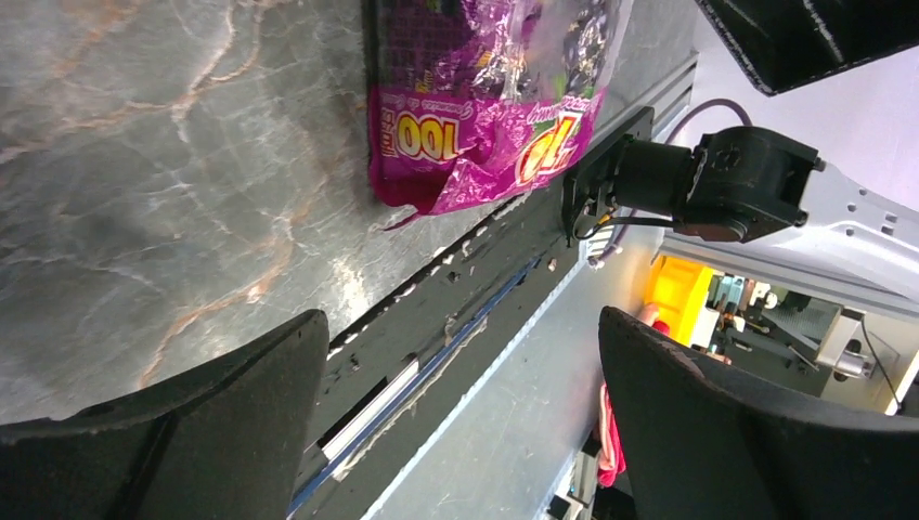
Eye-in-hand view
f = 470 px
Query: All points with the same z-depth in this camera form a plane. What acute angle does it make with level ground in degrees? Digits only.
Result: 58
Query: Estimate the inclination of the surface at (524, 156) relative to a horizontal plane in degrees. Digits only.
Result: 14
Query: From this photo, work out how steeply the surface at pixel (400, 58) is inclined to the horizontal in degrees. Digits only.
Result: 86
